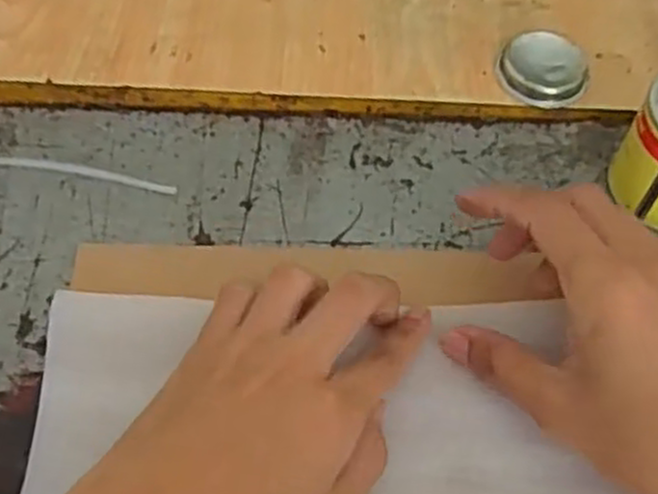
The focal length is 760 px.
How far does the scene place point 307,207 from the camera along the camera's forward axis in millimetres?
374

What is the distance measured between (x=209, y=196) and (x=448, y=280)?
123 millimetres

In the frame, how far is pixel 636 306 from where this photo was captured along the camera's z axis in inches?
10.35

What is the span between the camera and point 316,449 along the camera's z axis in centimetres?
25.5

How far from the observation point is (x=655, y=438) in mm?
255

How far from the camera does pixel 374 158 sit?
39.1cm

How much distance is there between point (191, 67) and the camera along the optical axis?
0.41 m

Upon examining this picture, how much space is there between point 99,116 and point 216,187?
0.252ft

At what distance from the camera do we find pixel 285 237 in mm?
364

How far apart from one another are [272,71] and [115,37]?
0.280ft

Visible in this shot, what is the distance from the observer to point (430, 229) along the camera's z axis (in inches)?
14.48

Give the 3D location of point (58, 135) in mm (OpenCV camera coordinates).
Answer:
(-135, -54, 397)

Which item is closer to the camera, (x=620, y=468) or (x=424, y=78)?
(x=620, y=468)

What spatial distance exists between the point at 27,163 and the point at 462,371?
23.5cm

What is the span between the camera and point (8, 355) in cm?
32.9

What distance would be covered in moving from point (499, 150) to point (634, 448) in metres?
0.18

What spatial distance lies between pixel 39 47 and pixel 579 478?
33.8 cm

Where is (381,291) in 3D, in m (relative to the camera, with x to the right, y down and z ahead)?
(0.021, 0.018, 0.295)

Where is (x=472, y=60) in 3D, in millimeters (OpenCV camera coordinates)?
(77, -97, 418)
